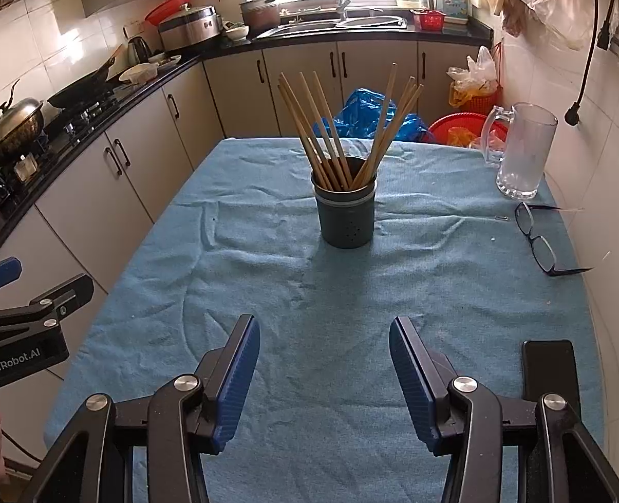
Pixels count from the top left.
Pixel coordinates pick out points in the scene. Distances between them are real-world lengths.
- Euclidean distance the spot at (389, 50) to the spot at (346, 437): 57in
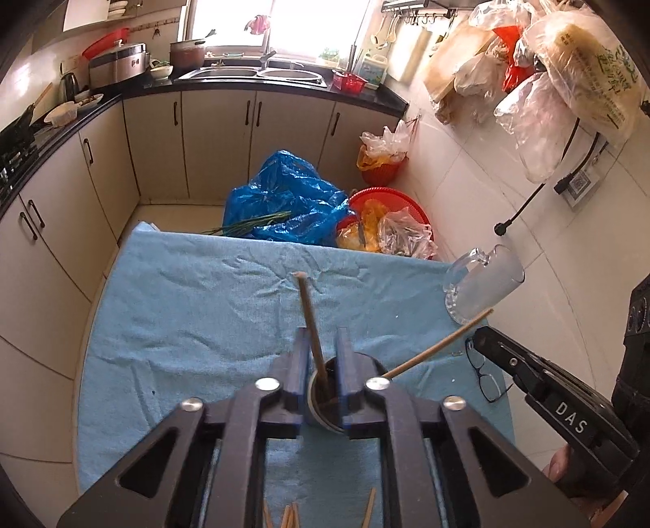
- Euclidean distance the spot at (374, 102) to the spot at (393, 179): 16in
